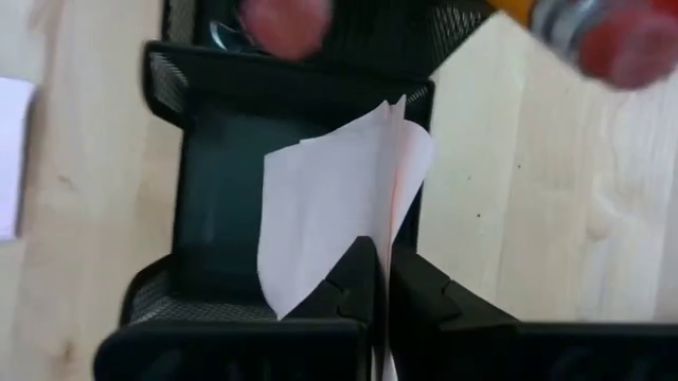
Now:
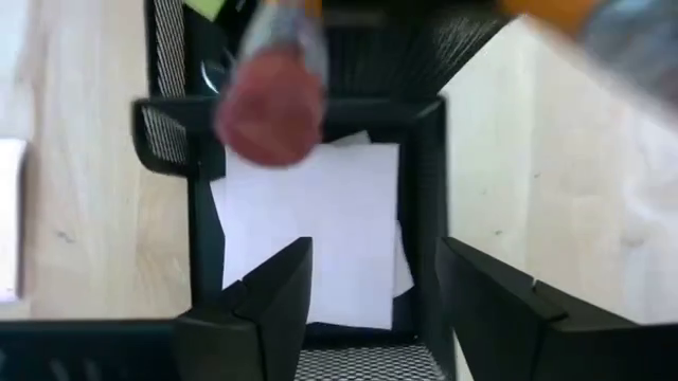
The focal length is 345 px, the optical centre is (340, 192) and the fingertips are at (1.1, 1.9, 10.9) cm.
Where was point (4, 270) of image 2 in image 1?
[4, 209]
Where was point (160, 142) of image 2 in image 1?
[163, 88]
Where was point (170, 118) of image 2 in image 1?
[175, 69]
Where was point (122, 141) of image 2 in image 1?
[129, 95]
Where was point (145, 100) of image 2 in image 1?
[156, 42]
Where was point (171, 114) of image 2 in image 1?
[176, 65]
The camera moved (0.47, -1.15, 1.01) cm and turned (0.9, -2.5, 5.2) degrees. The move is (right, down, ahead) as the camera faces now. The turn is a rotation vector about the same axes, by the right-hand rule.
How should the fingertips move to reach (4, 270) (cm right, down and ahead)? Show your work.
In image 1: (4, 209)
Lens distortion: small
With the camera's turn undone = (4, 209) rotated by (-0.9, 2.5, -5.2) degrees = (35, 242)
Parallax in x = 35 - 4 = 31 px
Pixels from centre = 35 - 340 = -305 px
Depth = (focal length * move right - pixels from centre * move ahead) / parallax = (345 * 0.47 - (-305) * 1.01) / 31 = (162.15 - (-308.05)) / 31 = 470.2 / 31 = 15.2 cm
Right of the camera ≈ -15.0 cm
Down from the camera ≈ 3.5 cm
From the fingertips = (right, down, depth) - fingertips = (-15.0, 3.5, 15.2) - (1.1, 1.9, 10.9) = (-16.1, 1.6, 4.3) cm
Would the fingertips close on that exact spot? no
